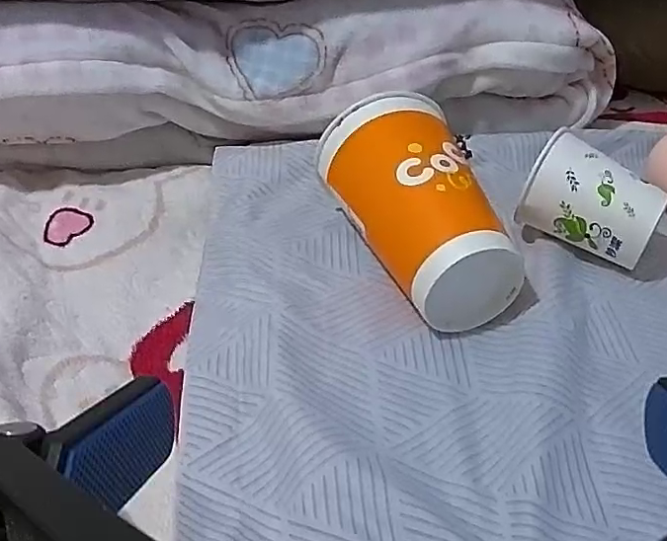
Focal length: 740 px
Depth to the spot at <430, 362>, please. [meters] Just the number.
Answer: 0.367
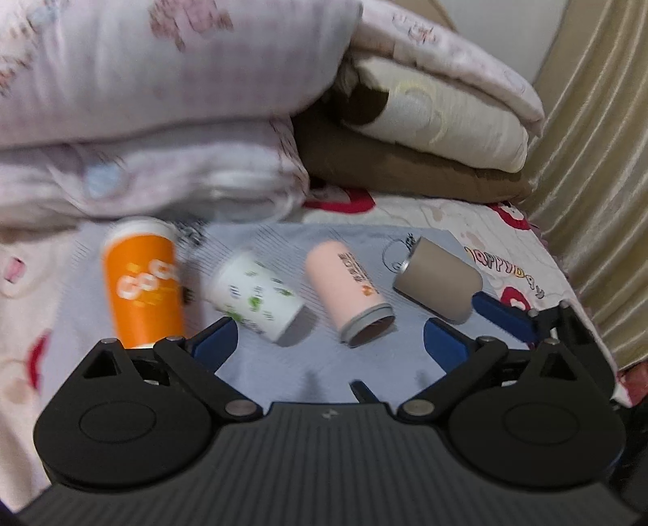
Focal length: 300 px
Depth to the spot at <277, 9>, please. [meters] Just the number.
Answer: 0.225
